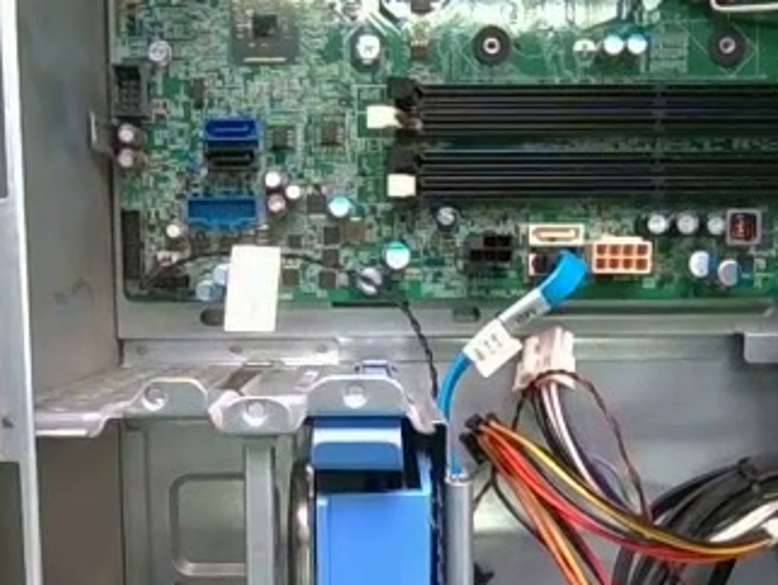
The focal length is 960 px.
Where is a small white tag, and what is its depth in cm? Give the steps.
Pixel: (252, 262)
Edge pixels: (250, 333), (255, 246)
Apparent size = √((255 - 250)² + (333 - 246)²) = 87 px
True size ≈ 2.4 cm
Depth = focal length × true size / apparent size = 960 × 2.4 / 87 = 26.5 cm
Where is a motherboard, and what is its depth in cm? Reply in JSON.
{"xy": [424, 56], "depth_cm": 30.2}
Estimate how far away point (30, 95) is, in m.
0.240
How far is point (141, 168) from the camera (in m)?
0.304
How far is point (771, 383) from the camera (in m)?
0.326
